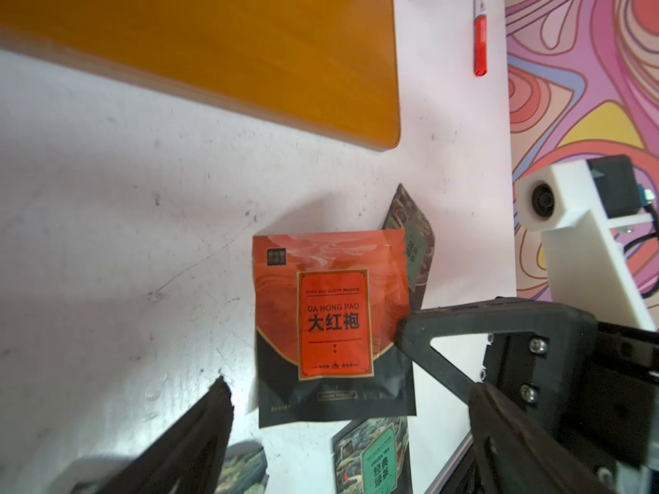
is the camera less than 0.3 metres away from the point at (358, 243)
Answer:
Yes.
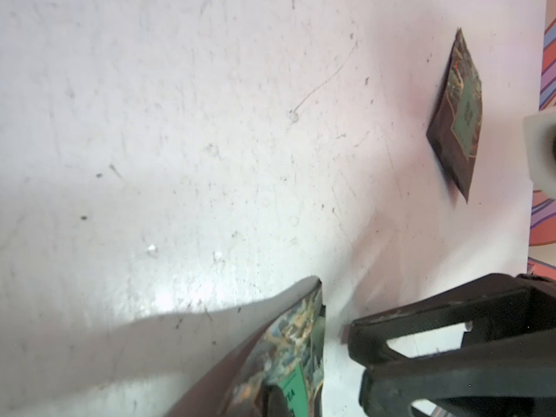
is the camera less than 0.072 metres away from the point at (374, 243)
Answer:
No.
